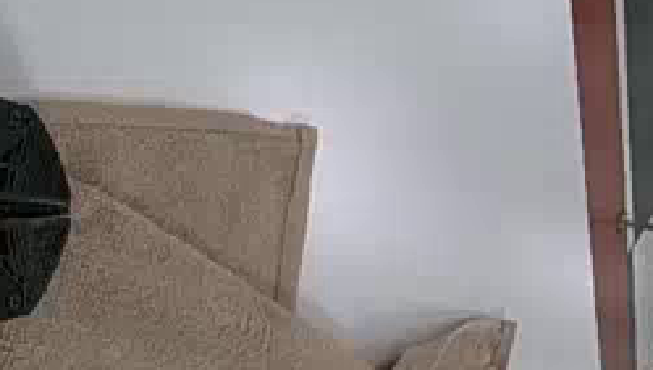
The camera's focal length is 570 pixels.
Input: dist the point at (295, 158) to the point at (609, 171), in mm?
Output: About 3229 millimetres.
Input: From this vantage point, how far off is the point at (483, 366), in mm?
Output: About 482 millimetres.
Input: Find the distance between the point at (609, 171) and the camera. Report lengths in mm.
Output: About 3185 millimetres.
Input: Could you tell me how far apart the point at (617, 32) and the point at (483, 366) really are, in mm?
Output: About 2939 millimetres.
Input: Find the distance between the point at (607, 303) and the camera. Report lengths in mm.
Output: About 3449 millimetres.
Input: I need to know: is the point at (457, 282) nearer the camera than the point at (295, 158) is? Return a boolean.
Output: False
